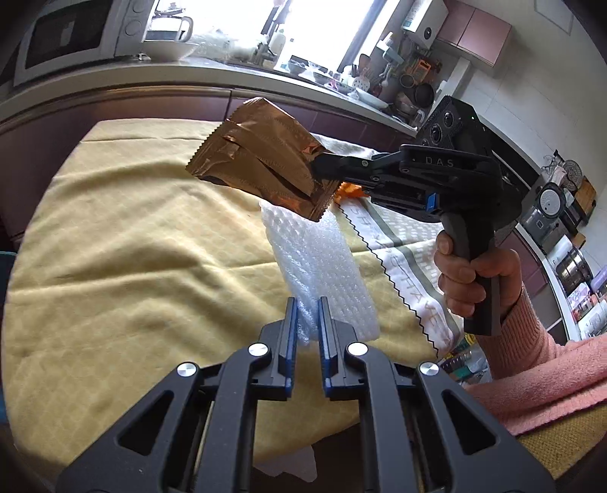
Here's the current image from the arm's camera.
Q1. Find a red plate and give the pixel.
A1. no red plate visible

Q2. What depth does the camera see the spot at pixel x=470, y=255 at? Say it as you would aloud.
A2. six inches

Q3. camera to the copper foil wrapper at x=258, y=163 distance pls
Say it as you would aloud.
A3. seven inches

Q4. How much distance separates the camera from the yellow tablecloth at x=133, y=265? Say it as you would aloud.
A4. five inches

